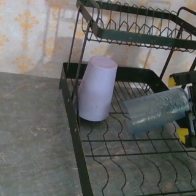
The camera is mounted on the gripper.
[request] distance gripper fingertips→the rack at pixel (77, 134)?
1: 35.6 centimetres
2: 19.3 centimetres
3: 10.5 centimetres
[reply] 1
